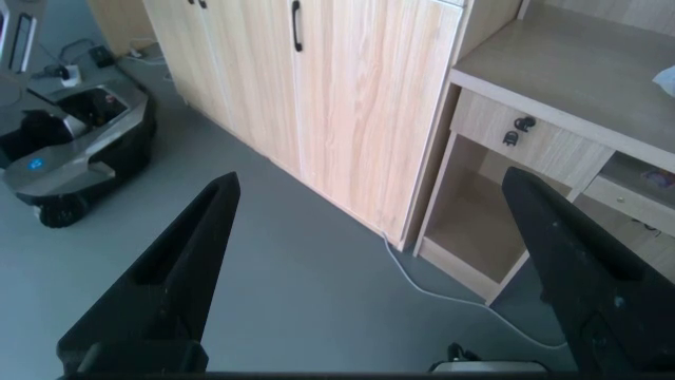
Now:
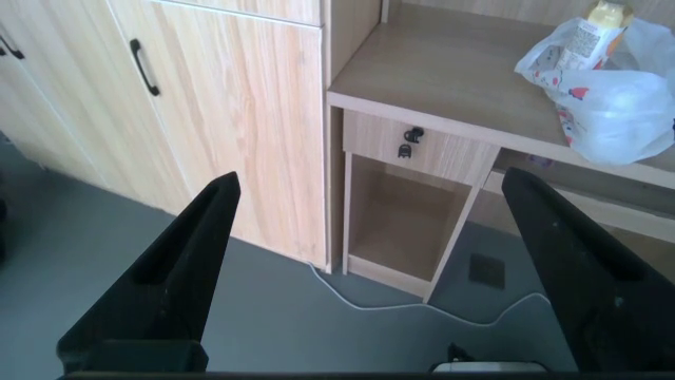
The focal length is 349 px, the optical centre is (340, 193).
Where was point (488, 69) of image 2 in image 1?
[622, 76]
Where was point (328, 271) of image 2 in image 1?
[399, 249]
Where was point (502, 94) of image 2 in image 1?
[631, 101]
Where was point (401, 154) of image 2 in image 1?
[506, 141]
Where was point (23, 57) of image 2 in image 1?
[206, 7]
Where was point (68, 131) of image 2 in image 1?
[217, 74]
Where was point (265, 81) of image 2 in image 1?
[397, 51]
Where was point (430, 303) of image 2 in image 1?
[492, 307]
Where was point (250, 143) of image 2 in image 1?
[366, 107]
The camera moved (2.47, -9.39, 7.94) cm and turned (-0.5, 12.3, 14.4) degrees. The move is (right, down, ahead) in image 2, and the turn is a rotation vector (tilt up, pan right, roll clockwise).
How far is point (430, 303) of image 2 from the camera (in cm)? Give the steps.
Match in image 1: (492, 307)
Lens distortion: small
Corrected for the turn = (492, 307) rotated by (0.5, -12.3, -14.4) degrees = (431, 266)
Parallax in y = 266 - 303 = -37 px
Pixels from centre = 266 - 193 = 73 px
Depth = (focal length * move down - pixels from centre * move ahead) / parallax = (349 * (-9.39) - 73 * 7.94) / (-37) = (-3277.11 - 579.62) / (-37) = -3856.73 / (-37) = 104.2 cm
